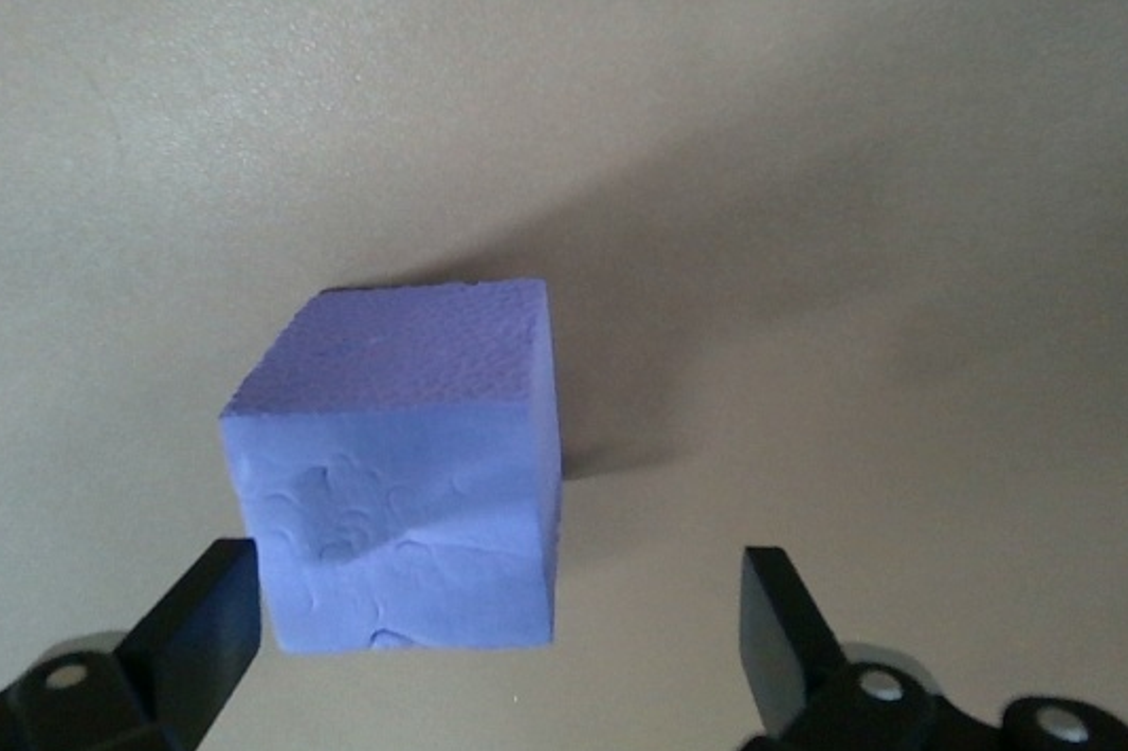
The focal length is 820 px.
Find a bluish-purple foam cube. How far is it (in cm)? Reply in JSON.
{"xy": [392, 432], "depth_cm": 15.0}
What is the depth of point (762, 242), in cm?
19.6
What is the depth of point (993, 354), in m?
0.203
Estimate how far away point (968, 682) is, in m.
0.240
